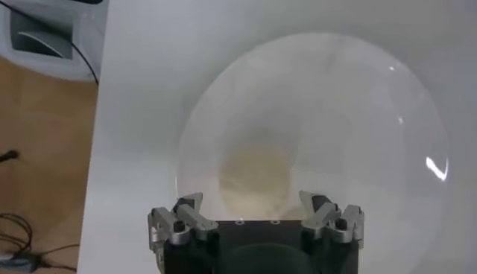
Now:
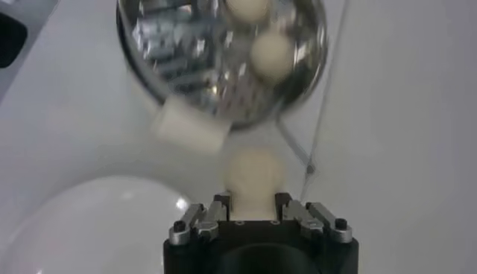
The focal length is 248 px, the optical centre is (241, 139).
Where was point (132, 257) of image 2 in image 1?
[331, 163]
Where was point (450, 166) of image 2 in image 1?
out of view
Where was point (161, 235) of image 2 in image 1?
[366, 130]
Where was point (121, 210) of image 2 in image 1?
[306, 98]
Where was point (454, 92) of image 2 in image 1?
out of view
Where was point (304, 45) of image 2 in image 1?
out of view
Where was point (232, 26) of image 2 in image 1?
out of view
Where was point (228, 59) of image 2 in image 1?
out of view
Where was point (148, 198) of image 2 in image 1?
[340, 76]
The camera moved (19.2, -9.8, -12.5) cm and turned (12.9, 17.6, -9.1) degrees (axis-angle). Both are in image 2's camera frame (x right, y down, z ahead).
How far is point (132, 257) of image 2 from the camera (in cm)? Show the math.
Same point in image 1: (331, 163)
Lens distortion: small
Without the rotation = (331, 163) rotated by (-12.9, -17.6, 9.1) degrees = (244, 227)
Disparity in x = 244 - 132 = 112 px
Pixels from centre = 244 - 241 = 3 px
Depth = (focal length * move right - pixels from centre * move ahead) / disparity = (248 * 19.2 - 3 * (-12.5)) / 112 = (4761.6 - (-37.5)) / 112 = 4799.1 / 112 = 42.8 cm
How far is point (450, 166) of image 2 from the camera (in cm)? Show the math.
Same point in image 1: out of view, so can't triangulate
Depth by eye ~ 84.2 cm
